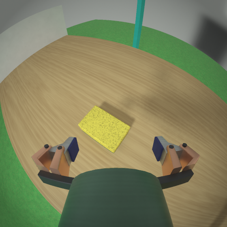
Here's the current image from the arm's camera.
Operator: closer to camera: point (179, 56) or the sponge at pixel (104, 128)?
Robot: sponge at pixel (104, 128)
Operator: Taking 65 centimeters as the threshold, is point (41, 104) beyond it from the camera?
Robot: no
Operator: How far are the sponge at pixel (104, 128) and point (21, 100) from each other? [cm] Digits only.
Robot: 40.2
Operator: Is the gap between the camera and point (6, 92) smaller than 87 centimeters?
Robot: yes
Operator: Using depth, how far is point (179, 56) from point (120, 85)? [cm] Digits only.
Robot: 233.2
Operator: From where this photo was taken, how far away is point (120, 85)? [cm] Digits only.
Robot: 34.4
Operator: Tell me the distance from the viewpoint to point (146, 146). [cm] Digits only.
Robot: 24.3
